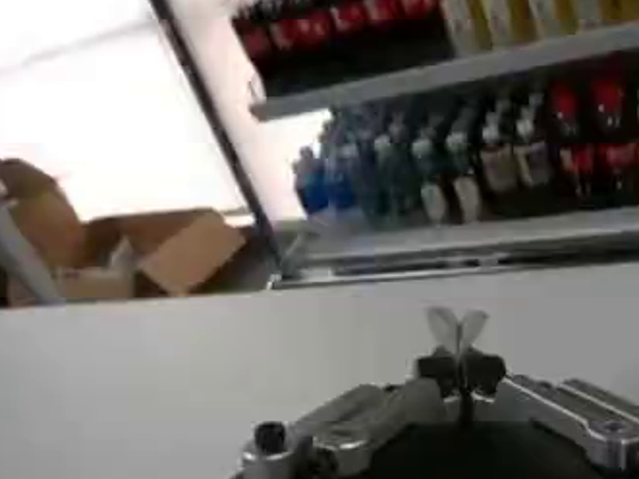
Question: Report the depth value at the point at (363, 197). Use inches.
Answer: Estimated at 52.8 inches.

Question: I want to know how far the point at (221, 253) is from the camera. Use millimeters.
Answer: Maybe 2259 millimeters.

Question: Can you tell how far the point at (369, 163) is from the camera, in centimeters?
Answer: Roughly 130.4 centimeters from the viewpoint.

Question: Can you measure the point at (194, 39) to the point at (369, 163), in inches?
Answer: That's roughly 43.1 inches.

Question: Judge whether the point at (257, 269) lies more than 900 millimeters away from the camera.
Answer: yes

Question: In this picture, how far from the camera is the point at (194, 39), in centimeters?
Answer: 215.1 centimeters.

